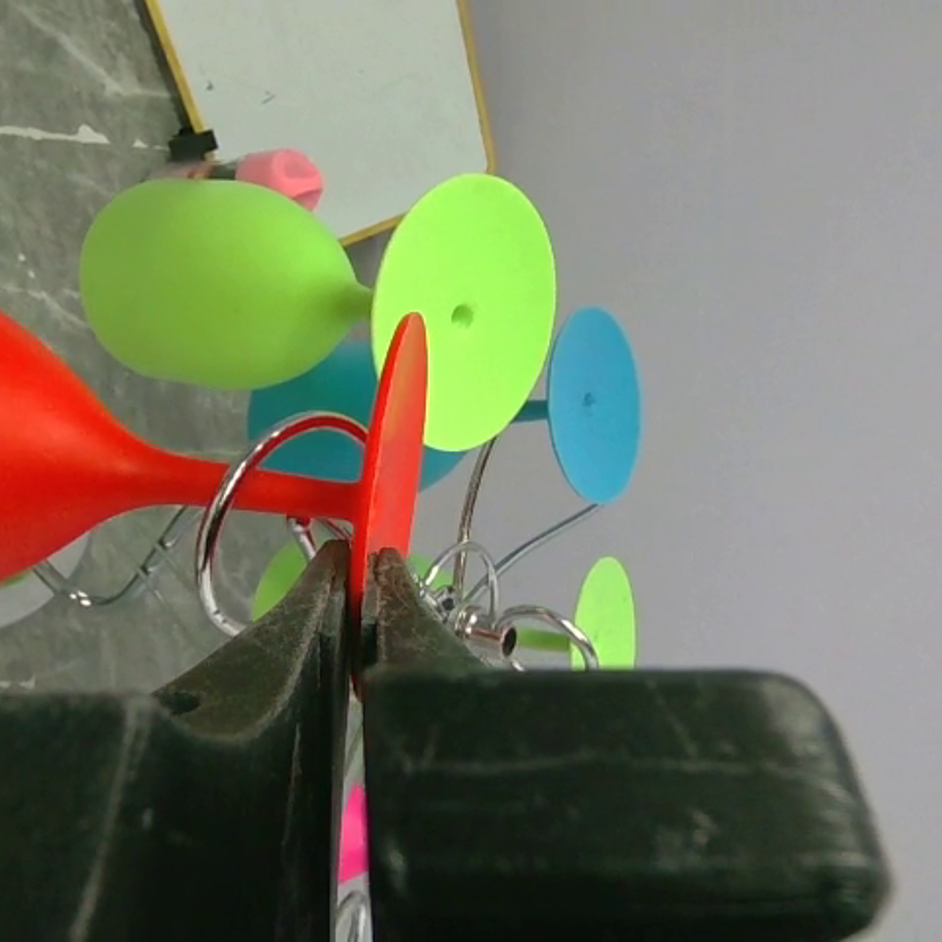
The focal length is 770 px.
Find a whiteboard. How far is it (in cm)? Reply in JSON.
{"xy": [354, 83], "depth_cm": 53.7}
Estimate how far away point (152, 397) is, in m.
0.53
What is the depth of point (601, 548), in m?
0.65
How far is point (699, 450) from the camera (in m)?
0.58
